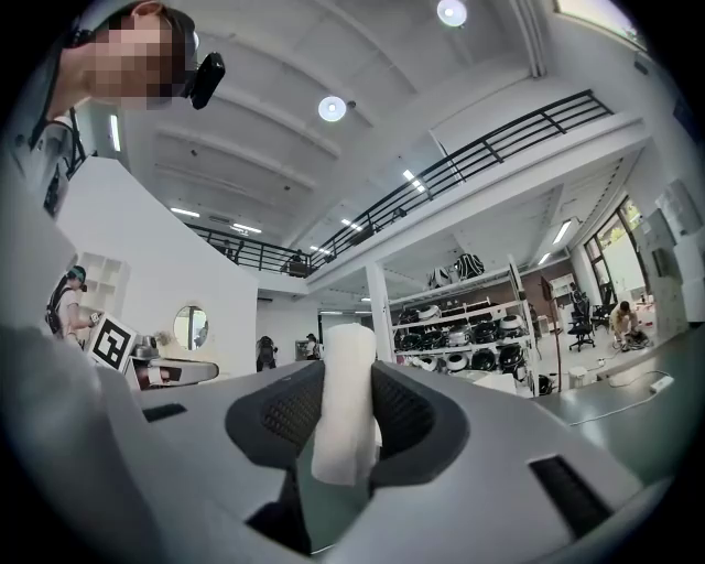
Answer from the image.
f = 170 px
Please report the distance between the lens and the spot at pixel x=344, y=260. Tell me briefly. 3.57m, roughly.
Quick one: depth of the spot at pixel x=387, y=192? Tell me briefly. Roughly 5.96m.
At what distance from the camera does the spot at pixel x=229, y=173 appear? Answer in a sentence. Its depth is about 4.38m.
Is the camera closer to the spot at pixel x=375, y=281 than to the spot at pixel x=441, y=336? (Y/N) N
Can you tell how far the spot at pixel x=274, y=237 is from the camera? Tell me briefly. Maybe 7.83m.
